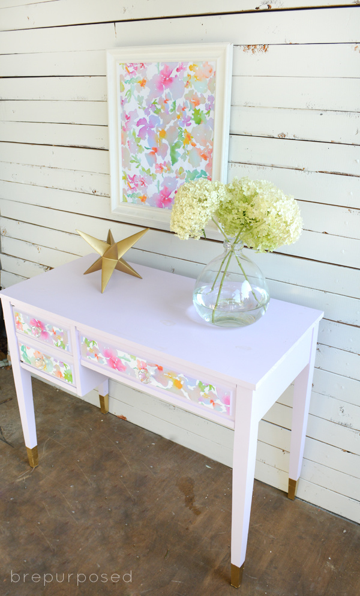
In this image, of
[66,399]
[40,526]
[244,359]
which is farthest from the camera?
[66,399]

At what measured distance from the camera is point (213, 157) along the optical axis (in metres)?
1.55

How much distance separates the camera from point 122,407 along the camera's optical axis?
7.18ft

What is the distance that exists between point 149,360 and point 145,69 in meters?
1.01

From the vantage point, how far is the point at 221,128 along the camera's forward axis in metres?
1.50

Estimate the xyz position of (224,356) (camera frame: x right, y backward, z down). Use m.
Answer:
(0.12, -1.22, 0.15)

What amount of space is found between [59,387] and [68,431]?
15.0 inches

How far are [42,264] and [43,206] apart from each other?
0.30 metres

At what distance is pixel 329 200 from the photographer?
1400 millimetres

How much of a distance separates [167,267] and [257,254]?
0.40 meters

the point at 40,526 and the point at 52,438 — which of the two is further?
the point at 52,438

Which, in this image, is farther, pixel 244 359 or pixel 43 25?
pixel 43 25

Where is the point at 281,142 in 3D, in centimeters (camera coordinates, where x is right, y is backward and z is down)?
(31, -143, -48)

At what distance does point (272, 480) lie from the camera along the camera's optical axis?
182cm

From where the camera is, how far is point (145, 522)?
1.66m

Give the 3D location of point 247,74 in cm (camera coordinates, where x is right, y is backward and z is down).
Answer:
(21, -143, -68)

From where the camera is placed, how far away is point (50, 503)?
1.74 metres

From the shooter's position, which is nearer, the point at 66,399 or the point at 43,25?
the point at 43,25

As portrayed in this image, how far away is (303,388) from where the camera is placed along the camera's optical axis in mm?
1558

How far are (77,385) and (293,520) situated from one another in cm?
91

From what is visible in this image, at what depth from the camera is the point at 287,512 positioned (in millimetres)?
1711

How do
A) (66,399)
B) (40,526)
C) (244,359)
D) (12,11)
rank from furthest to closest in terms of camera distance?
(66,399) > (12,11) > (40,526) > (244,359)

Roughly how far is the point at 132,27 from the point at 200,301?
3.28 ft
